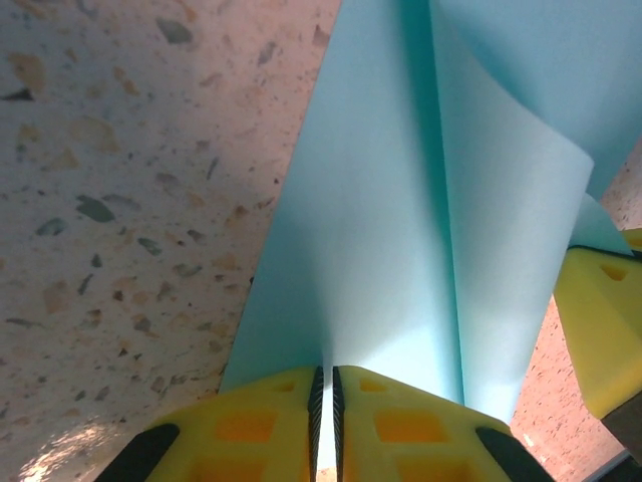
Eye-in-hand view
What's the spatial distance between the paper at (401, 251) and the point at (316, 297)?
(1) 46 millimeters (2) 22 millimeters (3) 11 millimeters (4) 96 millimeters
(2)
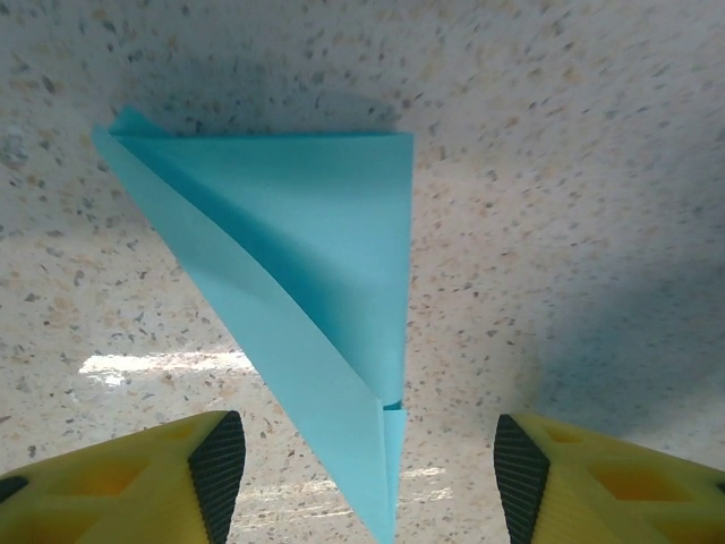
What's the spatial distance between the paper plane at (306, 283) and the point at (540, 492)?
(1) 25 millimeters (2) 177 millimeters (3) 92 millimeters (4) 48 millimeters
(3)
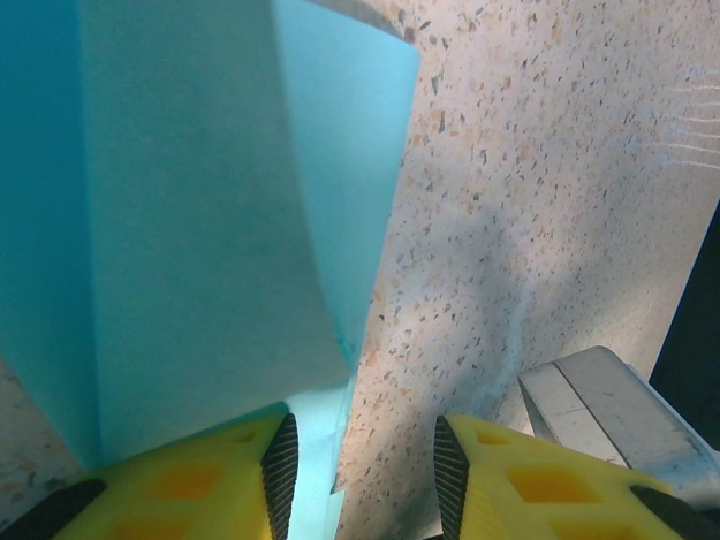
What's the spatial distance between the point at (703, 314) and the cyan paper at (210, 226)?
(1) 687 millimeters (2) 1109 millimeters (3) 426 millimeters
(1)
